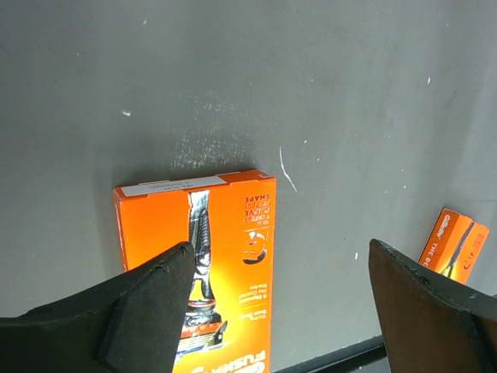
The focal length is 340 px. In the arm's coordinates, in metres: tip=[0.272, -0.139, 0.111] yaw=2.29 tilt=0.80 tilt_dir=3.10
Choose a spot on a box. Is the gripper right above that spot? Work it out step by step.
Box: pixel (223, 213)
Where the gripper would land: (212, 206)
Error right in the picture ≈ 0.007 m
Error up in the picture ≈ -0.006 m
Picture right, in the arm's axes = (cos(yaw), sin(yaw)) = (cos(2.29), sin(2.29)) = (-0.659, 0.752)
Picture up, in the arm's axes = (-sin(yaw), cos(yaw)) = (-0.752, -0.659)
Move = error right × picture right + error up × picture up = 0.007 × (-0.659, 0.752) + (-0.006) × (-0.752, -0.659) = (0.000, 0.009) m
New position = tip + move = (0.272, -0.139) + (0.000, 0.009) = (0.272, -0.130) m
Length of the move = √(0.000² + 0.009²) = 0.009 m
Lined up (within 0.02 m)? 0.009 < 0.02, so yes
